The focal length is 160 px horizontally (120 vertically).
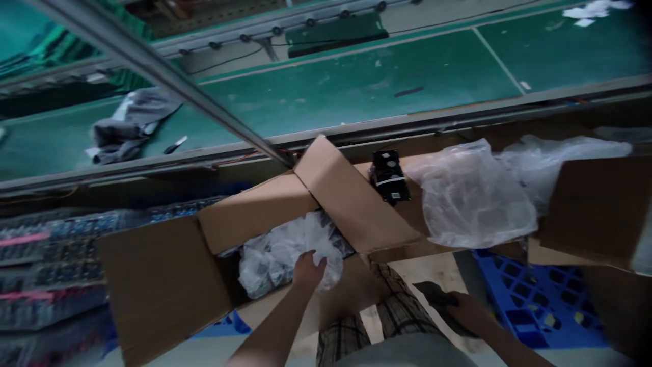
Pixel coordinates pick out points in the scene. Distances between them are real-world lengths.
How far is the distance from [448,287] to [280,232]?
40.85 inches

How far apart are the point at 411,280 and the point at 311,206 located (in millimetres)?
852

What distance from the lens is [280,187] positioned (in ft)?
2.08

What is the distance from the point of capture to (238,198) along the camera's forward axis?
0.63 m

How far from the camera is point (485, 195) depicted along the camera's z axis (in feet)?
1.83

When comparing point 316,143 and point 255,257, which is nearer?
point 316,143

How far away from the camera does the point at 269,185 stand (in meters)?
0.65

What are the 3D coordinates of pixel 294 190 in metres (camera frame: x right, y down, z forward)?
(-0.146, 0.036, 0.625)

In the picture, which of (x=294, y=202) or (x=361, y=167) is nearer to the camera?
(x=294, y=202)

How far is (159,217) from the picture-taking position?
0.94 m

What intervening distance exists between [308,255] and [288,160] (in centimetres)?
54.0

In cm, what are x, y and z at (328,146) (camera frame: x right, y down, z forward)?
(-1.2, -15.4, 51.2)

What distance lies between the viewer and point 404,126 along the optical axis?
572 mm

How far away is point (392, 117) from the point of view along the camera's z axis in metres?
0.51

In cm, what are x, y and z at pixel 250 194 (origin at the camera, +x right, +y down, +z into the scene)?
(-32.2, 6.0, 63.3)

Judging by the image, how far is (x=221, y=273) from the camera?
2.010ft

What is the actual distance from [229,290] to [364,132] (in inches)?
36.03

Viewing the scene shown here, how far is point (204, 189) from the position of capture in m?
1.33

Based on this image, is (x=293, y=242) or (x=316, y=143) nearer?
(x=316, y=143)

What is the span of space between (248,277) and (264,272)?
2.16 inches

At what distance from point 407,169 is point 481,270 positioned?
1.00 metres
